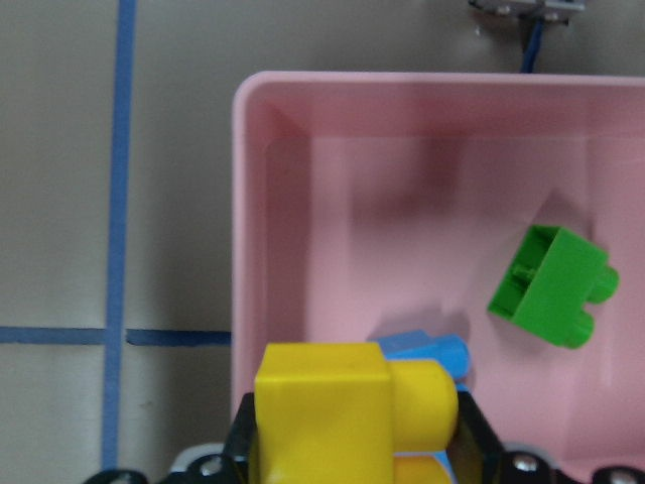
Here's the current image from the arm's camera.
Judge whether the spot at pixel x=216, y=232 lies more than 20 cm away from the camera. Answer in JSON.
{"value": true}
Given the spot at pixel x=492, y=118 and the spot at pixel x=629, y=453, return the one closer to the camera. Answer in JSON.
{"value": "spot at pixel x=492, y=118"}
Depth to the spot at pixel x=537, y=358, please. Report lengths in cm. Answer in JSON.
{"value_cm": 31.1}
please estimate depth for the spot at pixel x=440, y=148
Report lengths in cm. Answer in JSON.
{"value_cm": 29.4}
From this vantage point, how far off is the spot at pixel x=592, y=466? Report lengths in cm. Answer in JSON.
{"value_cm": 32.0}
Could you estimate how far the spot at pixel x=386, y=164 is from the camera? Report lengths in cm. Answer in JSON.
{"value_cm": 29.1}
